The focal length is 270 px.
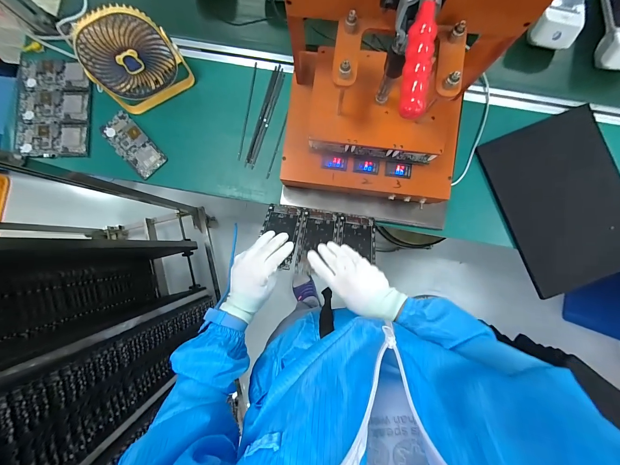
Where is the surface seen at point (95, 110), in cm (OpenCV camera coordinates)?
(-49.2, -28.1, 62.3)

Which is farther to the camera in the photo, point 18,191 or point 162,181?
point 18,191

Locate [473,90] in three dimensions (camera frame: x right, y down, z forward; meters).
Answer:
(0.368, -0.320, 0.612)

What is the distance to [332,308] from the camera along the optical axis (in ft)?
1.609

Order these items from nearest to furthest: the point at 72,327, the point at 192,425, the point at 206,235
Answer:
1. the point at 192,425
2. the point at 72,327
3. the point at 206,235

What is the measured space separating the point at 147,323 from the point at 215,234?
638 millimetres

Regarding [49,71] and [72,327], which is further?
[72,327]

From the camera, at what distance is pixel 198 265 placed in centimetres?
127.4

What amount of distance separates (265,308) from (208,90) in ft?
2.913

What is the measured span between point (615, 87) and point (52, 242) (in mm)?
1441

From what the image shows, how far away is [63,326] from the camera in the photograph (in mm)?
685

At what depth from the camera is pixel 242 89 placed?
23.68 inches

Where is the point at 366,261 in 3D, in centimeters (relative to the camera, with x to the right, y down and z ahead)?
(9.8, 5.0, 46.8)

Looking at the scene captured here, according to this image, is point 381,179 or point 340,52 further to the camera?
point 381,179

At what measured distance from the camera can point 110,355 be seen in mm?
577

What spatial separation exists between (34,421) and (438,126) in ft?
2.540

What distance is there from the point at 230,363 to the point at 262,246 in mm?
190

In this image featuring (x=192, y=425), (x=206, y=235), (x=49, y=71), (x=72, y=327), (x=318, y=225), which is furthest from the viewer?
(x=206, y=235)

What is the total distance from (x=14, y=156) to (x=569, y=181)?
3.822 ft

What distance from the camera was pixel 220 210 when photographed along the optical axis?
4.264 feet

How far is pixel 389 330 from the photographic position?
0.296 m

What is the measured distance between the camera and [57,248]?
739 mm

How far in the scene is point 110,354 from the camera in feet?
1.894
